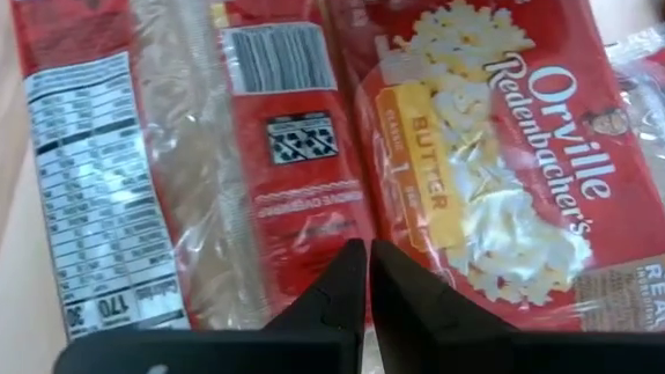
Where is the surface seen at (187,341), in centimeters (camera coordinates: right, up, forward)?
(-1.3, -1.4, 3.4)

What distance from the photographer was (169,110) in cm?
11.8

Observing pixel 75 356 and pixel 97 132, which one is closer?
pixel 75 356

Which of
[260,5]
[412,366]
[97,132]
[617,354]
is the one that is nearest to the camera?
[617,354]

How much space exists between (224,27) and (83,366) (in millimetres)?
121

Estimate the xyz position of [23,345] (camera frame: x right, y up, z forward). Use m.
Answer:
(-0.099, -0.051, 0.120)

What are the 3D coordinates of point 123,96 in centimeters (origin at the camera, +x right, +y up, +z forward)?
(-6.5, 2.8, 11.6)

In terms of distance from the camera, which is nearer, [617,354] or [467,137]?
[617,354]

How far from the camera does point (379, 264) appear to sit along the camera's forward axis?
86 millimetres

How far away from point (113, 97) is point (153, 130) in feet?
0.052

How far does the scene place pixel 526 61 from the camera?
149mm

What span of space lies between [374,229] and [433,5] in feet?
0.307

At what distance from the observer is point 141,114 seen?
0.115 meters

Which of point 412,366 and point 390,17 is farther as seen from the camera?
point 390,17

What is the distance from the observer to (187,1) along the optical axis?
127 millimetres

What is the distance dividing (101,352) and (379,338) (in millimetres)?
67

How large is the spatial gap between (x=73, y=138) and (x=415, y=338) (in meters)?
0.112

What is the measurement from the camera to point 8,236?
12.5 cm

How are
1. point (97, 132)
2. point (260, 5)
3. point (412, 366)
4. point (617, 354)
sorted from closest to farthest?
point (617, 354)
point (412, 366)
point (97, 132)
point (260, 5)

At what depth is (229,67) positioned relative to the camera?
127 mm

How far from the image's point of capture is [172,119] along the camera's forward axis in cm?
11.8

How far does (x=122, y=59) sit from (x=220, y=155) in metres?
0.044

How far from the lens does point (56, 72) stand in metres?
0.117
